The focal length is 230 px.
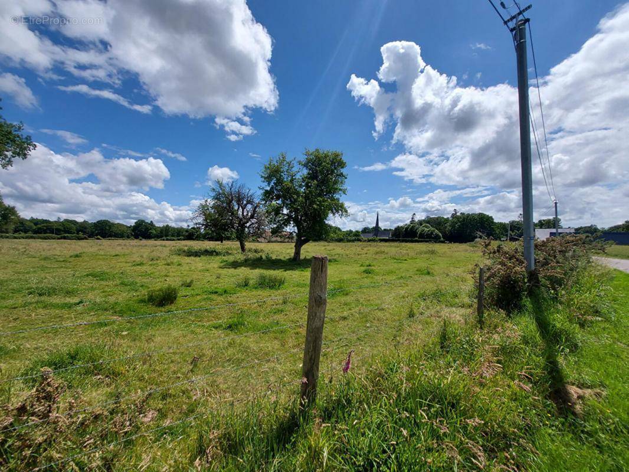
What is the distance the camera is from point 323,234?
23469 millimetres

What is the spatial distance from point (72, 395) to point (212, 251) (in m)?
25.1

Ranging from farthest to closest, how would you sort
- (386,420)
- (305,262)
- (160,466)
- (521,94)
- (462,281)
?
(305,262)
(462,281)
(521,94)
(386,420)
(160,466)

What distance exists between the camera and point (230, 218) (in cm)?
2658

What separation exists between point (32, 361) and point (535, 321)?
9872mm

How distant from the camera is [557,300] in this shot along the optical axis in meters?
6.35

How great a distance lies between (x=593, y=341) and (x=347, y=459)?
224 inches

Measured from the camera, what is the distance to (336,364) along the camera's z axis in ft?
15.0

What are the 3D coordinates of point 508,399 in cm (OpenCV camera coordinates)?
(243, 206, 294)

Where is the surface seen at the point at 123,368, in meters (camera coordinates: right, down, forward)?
(-3.33, 2.31, 4.09)

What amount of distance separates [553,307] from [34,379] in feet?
34.5

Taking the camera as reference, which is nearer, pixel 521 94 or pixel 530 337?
pixel 530 337

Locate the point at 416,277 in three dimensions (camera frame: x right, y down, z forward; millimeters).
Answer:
(6080, 2485, 13984)

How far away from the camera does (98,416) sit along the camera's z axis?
2756 mm

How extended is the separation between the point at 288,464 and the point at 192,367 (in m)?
3.35

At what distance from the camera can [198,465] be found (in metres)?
2.03

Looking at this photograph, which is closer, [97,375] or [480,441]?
[480,441]

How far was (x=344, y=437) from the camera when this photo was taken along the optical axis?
2.30 meters

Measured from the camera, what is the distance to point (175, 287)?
9.77 m

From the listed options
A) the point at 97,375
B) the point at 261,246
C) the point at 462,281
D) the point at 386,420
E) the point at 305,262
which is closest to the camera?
the point at 386,420

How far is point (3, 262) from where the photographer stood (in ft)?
54.9

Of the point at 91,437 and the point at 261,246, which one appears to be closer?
the point at 91,437

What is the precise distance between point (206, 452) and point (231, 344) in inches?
143
